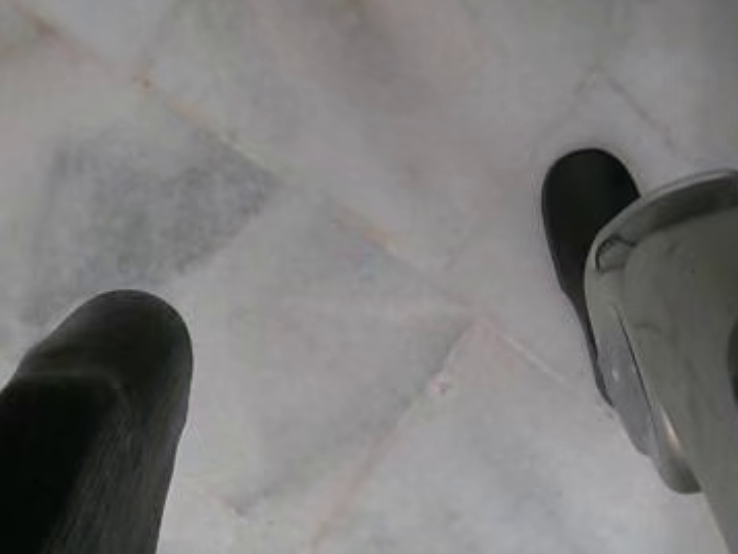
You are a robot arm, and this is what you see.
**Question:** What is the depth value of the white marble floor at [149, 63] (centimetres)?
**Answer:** 60.9

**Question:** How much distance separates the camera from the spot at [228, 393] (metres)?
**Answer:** 0.634

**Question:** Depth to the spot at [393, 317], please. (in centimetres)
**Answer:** 60.4

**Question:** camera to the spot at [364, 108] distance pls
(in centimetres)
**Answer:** 58.5

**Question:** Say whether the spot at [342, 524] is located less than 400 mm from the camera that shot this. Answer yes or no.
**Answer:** No.

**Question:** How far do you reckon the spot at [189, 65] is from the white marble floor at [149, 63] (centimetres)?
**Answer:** 2.9

